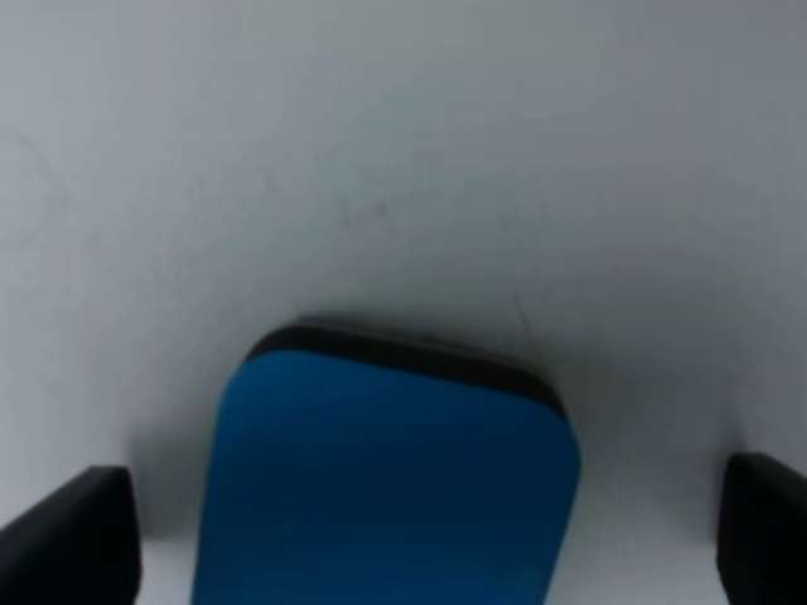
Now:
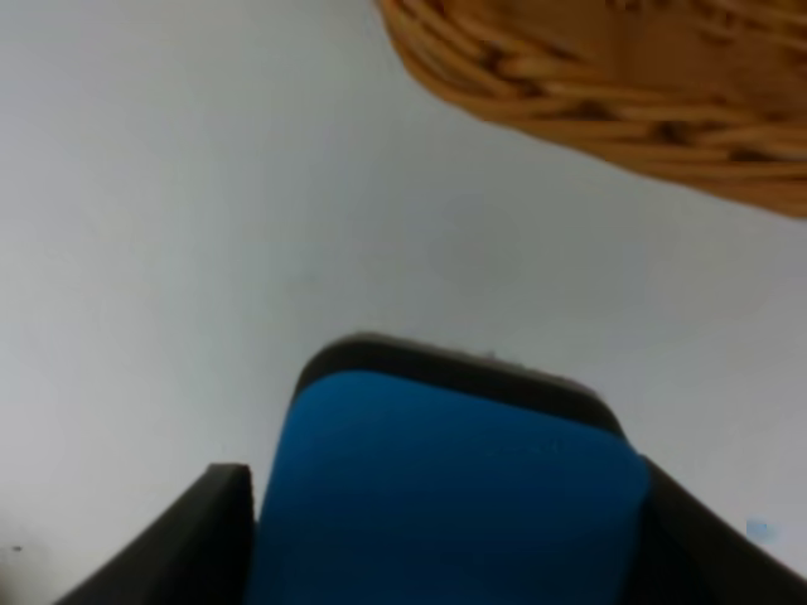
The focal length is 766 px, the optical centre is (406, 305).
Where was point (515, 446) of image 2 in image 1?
moved
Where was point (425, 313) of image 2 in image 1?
[599, 281]
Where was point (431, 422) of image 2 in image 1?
moved
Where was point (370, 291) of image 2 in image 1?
[507, 249]
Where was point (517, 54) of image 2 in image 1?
out of view
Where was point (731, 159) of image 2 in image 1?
out of view
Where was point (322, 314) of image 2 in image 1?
[429, 288]
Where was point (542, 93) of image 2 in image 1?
out of view
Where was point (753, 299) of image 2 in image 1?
out of view
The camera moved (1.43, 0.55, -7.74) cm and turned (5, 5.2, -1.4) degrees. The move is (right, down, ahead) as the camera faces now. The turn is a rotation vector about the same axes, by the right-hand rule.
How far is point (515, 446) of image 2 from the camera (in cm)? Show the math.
In image 1: it moved, so can't triangulate
Estimated depth ≈ 10.7 cm
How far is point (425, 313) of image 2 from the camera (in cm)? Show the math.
In image 1: (599, 281)
Lens distortion: small
Corrected for the turn = (599, 281) rotated by (-5, -5.2, 1.4) degrees = (526, 352)
Parallax in x = 526 − 425 = 101 px
Pixels from centre = 526 − 406 = 120 px
Depth = (focal length × move right − pixels from centre × move ahead) / parallax = (766 × 1.43 − 120 × (-7.74)) / 101 = (1095.38 − (-928.8)) / 101 = 2024.18 / 101 = 20.0 cm
